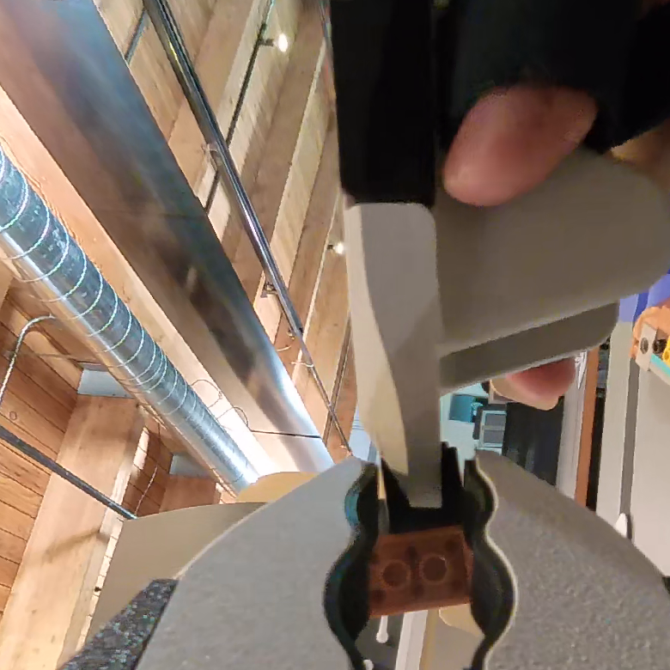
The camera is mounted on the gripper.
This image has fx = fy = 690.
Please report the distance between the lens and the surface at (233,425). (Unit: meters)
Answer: 4.68m
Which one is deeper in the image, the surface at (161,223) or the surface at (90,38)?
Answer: the surface at (161,223)
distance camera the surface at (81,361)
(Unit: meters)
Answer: 4.33m
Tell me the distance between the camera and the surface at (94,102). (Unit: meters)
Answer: 2.95m
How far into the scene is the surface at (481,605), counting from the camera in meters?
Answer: 0.10m
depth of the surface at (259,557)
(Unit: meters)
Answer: 0.10m
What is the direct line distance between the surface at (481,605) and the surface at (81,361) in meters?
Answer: 4.49m
